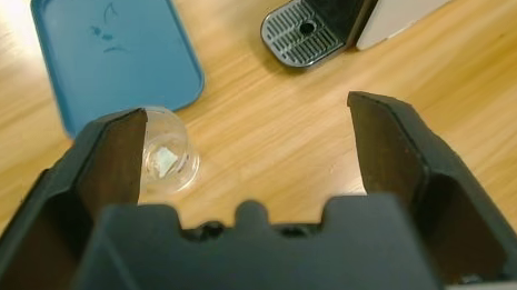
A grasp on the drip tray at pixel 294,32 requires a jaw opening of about 82 millimeters.
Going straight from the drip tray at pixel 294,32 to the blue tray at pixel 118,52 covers 217 millimeters.
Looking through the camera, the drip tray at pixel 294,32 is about 386 millimeters away.
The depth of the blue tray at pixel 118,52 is 412 millimeters.
